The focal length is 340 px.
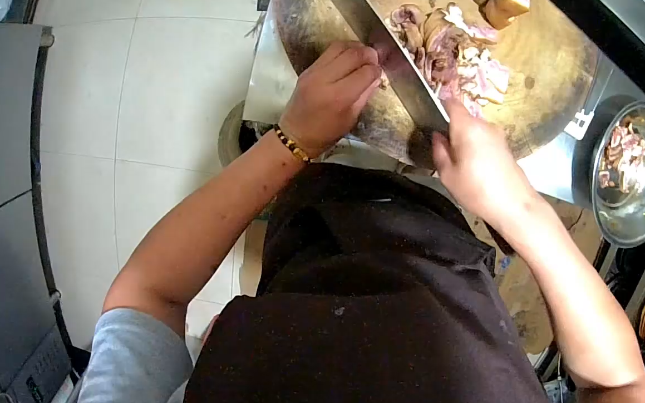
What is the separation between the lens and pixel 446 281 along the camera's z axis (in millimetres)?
248

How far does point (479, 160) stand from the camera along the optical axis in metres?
0.24

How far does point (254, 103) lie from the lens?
0.46m

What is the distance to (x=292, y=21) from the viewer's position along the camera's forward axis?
333mm

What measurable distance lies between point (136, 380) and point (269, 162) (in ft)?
0.74

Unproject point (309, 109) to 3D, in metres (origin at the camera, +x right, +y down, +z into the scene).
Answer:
(-0.013, -0.088, 0.317)

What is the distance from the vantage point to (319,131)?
325 mm

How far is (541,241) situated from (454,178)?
0.286ft

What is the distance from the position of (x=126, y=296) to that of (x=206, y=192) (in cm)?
12.5

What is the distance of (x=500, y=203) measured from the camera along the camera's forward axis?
0.24 m

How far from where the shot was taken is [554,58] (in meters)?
0.33

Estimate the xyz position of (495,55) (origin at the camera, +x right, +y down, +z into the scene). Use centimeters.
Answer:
(19.5, -18.0, 34.0)

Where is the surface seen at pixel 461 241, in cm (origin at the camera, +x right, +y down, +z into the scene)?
(13.8, 3.8, 31.9)

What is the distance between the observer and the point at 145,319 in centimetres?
23.9

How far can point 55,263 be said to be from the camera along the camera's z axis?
4.427ft
